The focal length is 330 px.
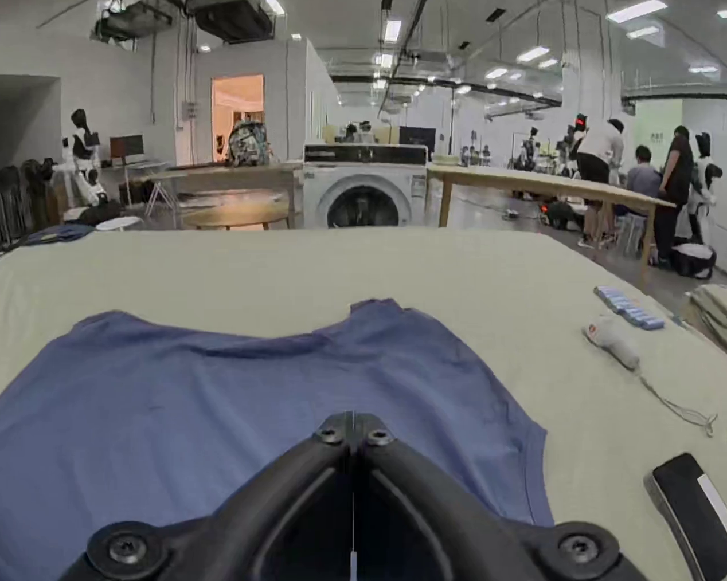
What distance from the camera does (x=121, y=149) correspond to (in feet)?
13.437

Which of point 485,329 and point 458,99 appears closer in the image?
point 485,329

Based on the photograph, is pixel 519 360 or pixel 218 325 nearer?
pixel 519 360

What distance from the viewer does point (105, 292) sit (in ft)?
1.822

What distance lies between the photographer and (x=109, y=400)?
1.008 feet

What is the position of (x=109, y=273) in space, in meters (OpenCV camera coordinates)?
(-0.629, -0.034, 0.647)

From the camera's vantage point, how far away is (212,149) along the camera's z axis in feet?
19.142

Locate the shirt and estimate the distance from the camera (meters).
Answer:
(217,405), 0.332 meters

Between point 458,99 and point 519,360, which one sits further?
point 458,99

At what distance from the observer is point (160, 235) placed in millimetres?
979

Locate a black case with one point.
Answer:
[696, 518]

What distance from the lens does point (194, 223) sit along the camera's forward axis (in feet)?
5.577

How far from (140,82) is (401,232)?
21.858ft

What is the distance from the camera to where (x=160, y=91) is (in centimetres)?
459.1

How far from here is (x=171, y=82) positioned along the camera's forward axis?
4538 millimetres

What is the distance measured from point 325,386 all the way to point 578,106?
23.508 feet

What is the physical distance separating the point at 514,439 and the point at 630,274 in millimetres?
3124

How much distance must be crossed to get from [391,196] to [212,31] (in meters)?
5.542

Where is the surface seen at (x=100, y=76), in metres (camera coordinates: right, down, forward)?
(-4.398, -3.534, 3.430)
